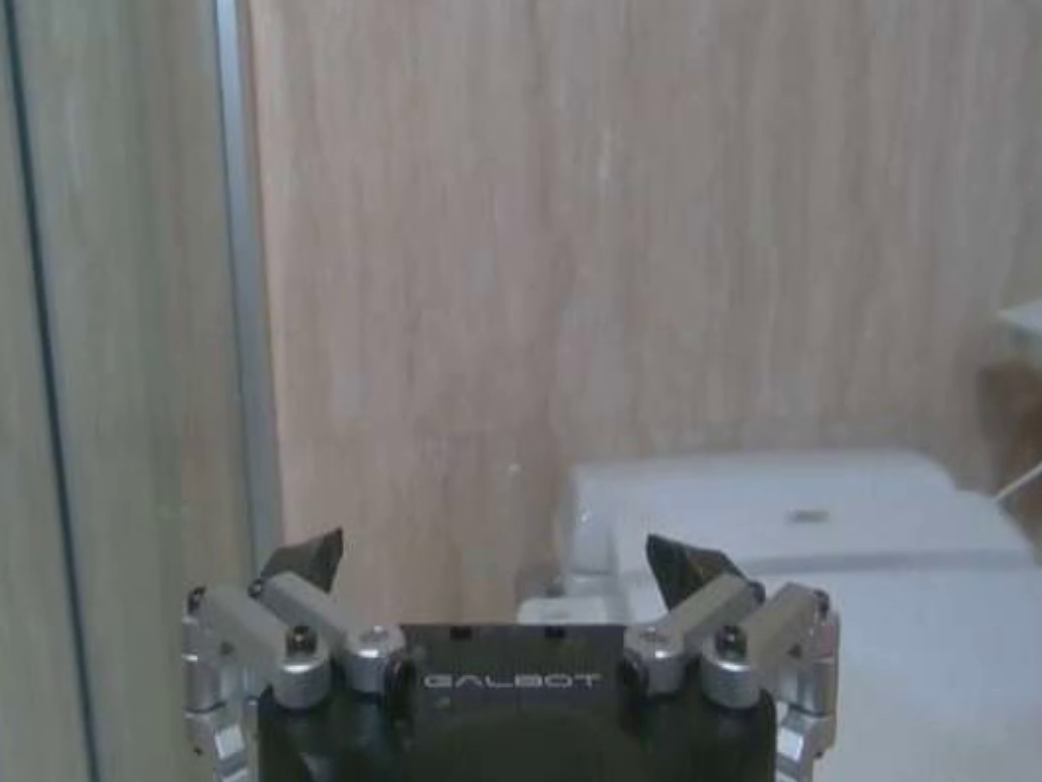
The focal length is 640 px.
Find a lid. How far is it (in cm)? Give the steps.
Location: (827, 508)
Edge pixels: (560, 521), (994, 505)
Apparent span = sqrt((994 - 560)**2 + (521 - 505)**2) = 434 px
True span ~ 43.3 cm
Depth = focal length * true span / apparent span = 640 * 43.3 / 434 = 63.9 cm
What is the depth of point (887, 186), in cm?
81.7
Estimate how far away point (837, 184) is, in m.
0.816
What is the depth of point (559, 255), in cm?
82.5
